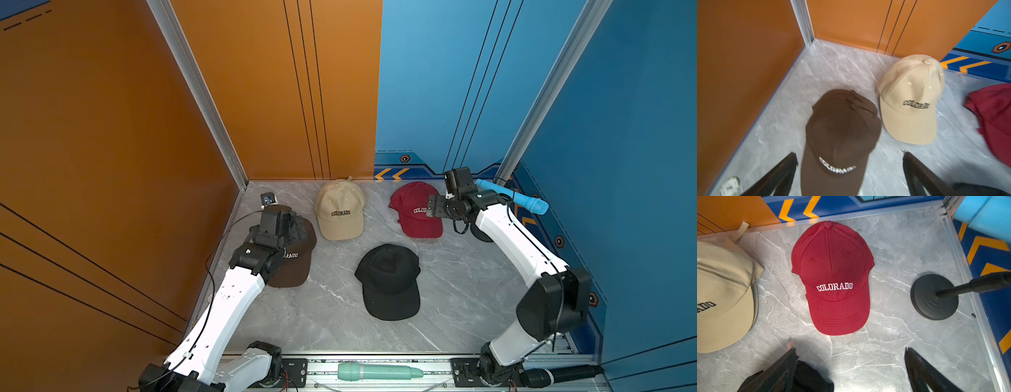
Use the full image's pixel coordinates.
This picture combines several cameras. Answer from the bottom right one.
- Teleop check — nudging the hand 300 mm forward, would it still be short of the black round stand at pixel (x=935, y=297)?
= No.
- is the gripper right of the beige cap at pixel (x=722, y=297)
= Yes.
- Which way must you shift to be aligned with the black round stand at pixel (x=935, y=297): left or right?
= right
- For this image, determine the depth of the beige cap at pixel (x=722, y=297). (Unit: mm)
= 263
